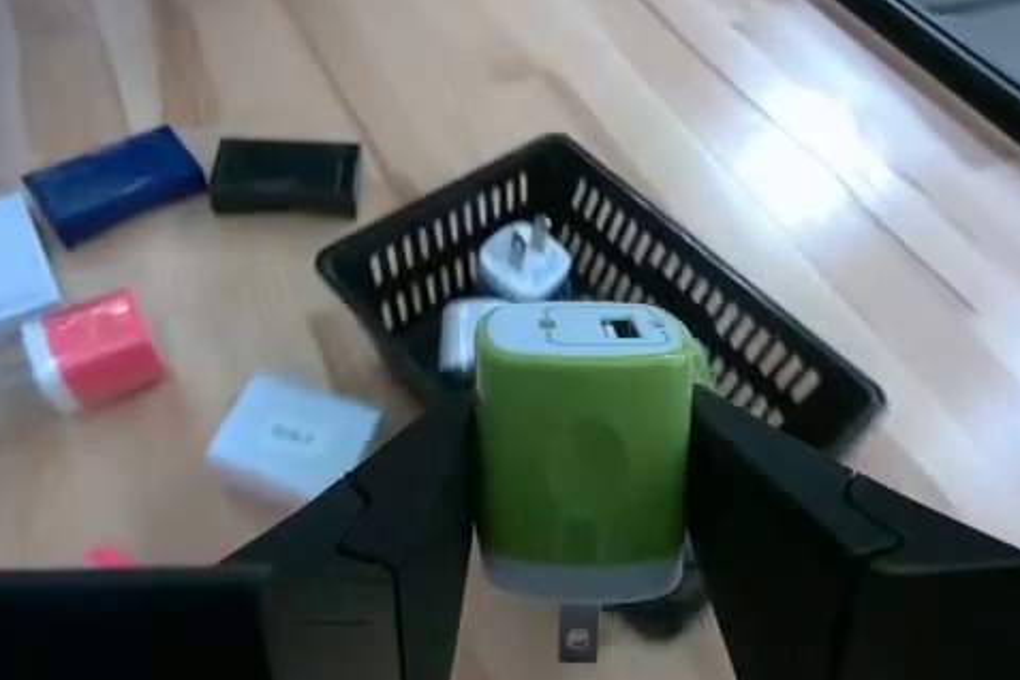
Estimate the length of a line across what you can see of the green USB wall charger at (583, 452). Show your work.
True size: about 2.7 cm
Endpoints: (480, 452), (685, 452)
Apparent size = 685 - 480 = 205 px
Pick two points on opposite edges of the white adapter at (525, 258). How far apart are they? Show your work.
True size: about 3.4 cm
Endpoints: (480, 258), (569, 258)
Apparent size = 569 - 480 = 89 px
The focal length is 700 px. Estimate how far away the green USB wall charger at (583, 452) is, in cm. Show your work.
Depth = focal length * true size / apparent size = 700 * 2.7 / 205 = 9.2 cm
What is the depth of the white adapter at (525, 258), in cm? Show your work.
Depth = focal length * true size / apparent size = 700 * 3.4 / 89 = 26.7 cm
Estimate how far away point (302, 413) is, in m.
0.23
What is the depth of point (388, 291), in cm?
25.3
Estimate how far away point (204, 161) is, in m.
0.32
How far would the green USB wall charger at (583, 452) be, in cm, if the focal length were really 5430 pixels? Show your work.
Depth = focal length * true size / apparent size = 5430 * 2.7 / 205 = 71.5 cm
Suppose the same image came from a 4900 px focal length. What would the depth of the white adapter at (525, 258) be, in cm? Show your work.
Depth = focal length * true size / apparent size = 4900 * 3.4 / 89 = 187.2 cm
